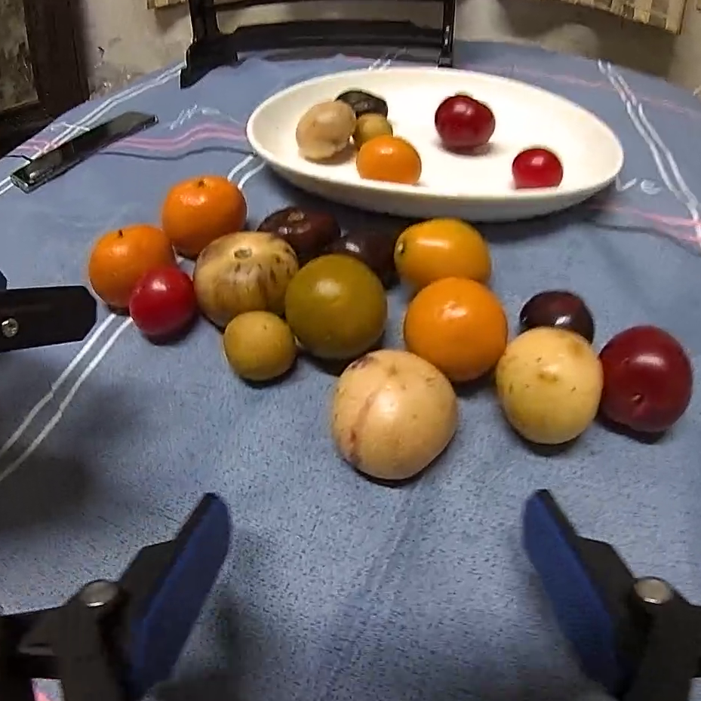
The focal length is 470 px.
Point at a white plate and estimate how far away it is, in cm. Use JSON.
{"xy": [587, 154], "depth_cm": 27.2}
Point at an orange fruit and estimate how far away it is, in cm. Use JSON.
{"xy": [457, 328], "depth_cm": 15.1}
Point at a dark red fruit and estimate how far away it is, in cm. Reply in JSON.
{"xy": [646, 365], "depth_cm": 13.7}
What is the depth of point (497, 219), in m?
0.22
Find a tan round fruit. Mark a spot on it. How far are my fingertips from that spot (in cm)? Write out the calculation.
Where the fingertips would meet: at (381, 504), depth: about 12.9 cm
Tan round fruit: at (549, 372), depth: about 13.3 cm
Forward = object depth - fingertip depth = 13.3 - 12.9 = 0.4 cm
Right of the fingertips: about 5.0 cm
Down from the fingertips: about -3.8 cm
Straight-line distance = sqrt(forward^2 + right^2 + down^2) = sqrt(0.4^2 + 5.0^2 + (-3.8)^2) = 6.3 cm
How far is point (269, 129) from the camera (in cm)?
28.1
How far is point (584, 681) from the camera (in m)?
0.10
